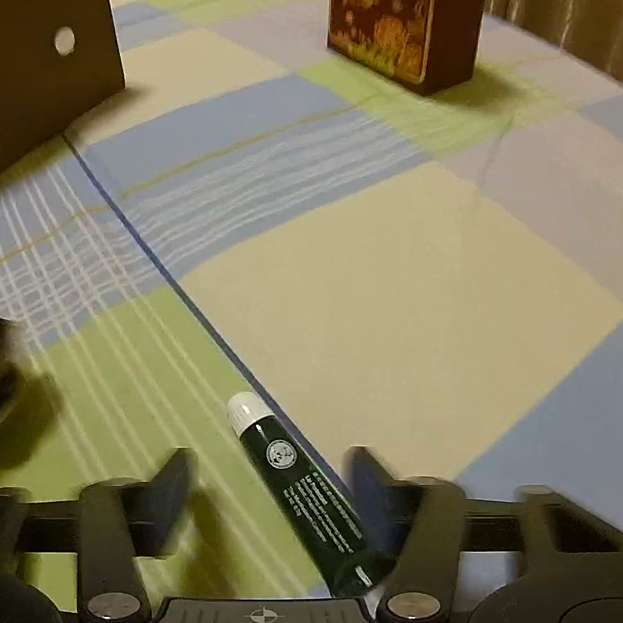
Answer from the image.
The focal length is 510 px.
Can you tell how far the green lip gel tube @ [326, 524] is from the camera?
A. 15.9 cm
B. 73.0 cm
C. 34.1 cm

A. 15.9 cm

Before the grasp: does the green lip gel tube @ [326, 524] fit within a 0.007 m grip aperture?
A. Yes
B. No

B. No

